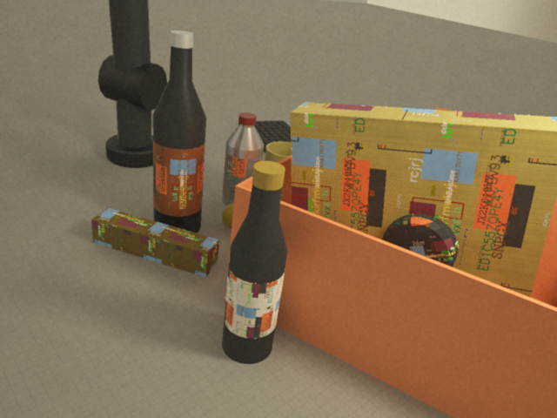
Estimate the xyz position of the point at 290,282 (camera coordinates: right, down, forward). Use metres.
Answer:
(0.014, 0.087, 0.547)

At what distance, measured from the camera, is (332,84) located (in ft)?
5.797

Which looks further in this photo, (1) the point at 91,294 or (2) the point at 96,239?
(2) the point at 96,239

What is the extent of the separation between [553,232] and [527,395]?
0.298 meters

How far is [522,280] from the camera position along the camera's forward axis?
1.759 feet

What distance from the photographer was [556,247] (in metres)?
0.662

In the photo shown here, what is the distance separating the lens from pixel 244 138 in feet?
2.562

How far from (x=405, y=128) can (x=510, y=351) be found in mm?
248

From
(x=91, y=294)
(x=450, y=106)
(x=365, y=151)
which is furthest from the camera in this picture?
(x=450, y=106)

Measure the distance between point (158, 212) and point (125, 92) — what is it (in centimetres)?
28.2

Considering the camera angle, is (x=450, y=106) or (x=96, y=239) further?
(x=450, y=106)

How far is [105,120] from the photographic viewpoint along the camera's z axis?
1.137 meters

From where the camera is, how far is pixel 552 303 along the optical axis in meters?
0.694

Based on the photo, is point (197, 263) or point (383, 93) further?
point (383, 93)

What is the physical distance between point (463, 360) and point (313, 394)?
6.26 inches

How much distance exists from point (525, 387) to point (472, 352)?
0.181ft

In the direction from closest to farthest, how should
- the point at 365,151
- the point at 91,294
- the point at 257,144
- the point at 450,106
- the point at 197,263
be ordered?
the point at 365,151 < the point at 91,294 < the point at 197,263 < the point at 257,144 < the point at 450,106

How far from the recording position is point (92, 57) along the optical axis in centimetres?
166.0

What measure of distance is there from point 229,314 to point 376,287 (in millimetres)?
161

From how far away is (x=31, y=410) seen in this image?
0.444m

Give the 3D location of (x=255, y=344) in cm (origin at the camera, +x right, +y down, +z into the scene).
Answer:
(-2.5, 14.9, 51.3)

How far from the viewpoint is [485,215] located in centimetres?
52.0

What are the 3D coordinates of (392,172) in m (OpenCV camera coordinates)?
(0.132, -0.042, 0.539)
